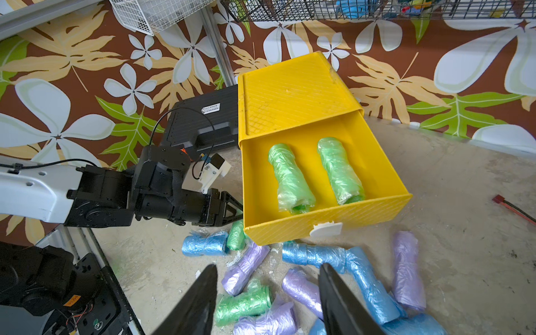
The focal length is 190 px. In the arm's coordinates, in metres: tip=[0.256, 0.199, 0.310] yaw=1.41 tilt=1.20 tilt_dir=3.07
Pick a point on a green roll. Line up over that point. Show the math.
Green roll: pixel (347, 186)
Going straight down, the gripper lands at: (306, 324)
Offset right in the picture ≈ 0.079 m
Offset up in the picture ≈ 0.120 m
Picture right, in the arm's axes = (cos(yaw), sin(yaw)) = (cos(1.41), sin(1.41)) = (0.160, 0.987)
Picture up, in the arm's axes = (-sin(yaw), cos(yaw)) = (-0.987, 0.160)
Move = offset right × picture right + offset up × picture up = 0.079 × (0.160, 0.987) + 0.120 × (-0.987, 0.160) = (-0.106, 0.097) m
Target = tip + move = (0.256, 0.199) + (-0.106, 0.097) = (0.150, 0.296) m
Distance to move = √((-0.106)² + 0.097²) = 0.144 m
Lined up to begin with (within 0.02 m)? 0.144 ≥ 0.02, so no
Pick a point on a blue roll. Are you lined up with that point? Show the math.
Blue roll: pixel (300, 254)
Going straight down, the gripper lands at: (306, 324)
Offset right in the picture ≈ 0.003 m
Offset up in the picture ≈ 0.095 m
Picture right, in the arm's axes = (cos(yaw), sin(yaw)) = (cos(1.41), sin(1.41)) = (0.160, 0.987)
Picture up, in the arm's axes = (-sin(yaw), cos(yaw)) = (-0.987, 0.160)
Move = offset right × picture right + offset up × picture up = 0.003 × (0.160, 0.987) + 0.095 × (-0.987, 0.160) = (-0.093, 0.018) m
Target = tip + move = (0.256, 0.199) + (-0.093, 0.018) = (0.163, 0.217) m
Distance to move = √((-0.093)² + 0.018²) = 0.095 m
Lined up (within 0.02 m)? 0.095 ≥ 0.02, so no
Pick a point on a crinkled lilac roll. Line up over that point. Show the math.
Crinkled lilac roll: pixel (237, 276)
Going straight down, the gripper lands at: (306, 324)
Offset right in the picture ≈ -0.120 m
Offset up in the picture ≈ 0.065 m
Picture right, in the arm's axes = (cos(yaw), sin(yaw)) = (cos(1.41), sin(1.41)) = (0.160, 0.987)
Picture up, in the arm's axes = (-sin(yaw), cos(yaw)) = (-0.987, 0.160)
Move = offset right × picture right + offset up × picture up = -0.120 × (0.160, 0.987) + 0.065 × (-0.987, 0.160) = (-0.083, -0.108) m
Target = tip + move = (0.256, 0.199) + (-0.083, -0.108) = (0.173, 0.091) m
Distance to move = √((-0.083)² + (-0.108)²) = 0.136 m
Lined up to begin with (within 0.02 m)? 0.136 ≥ 0.02, so no
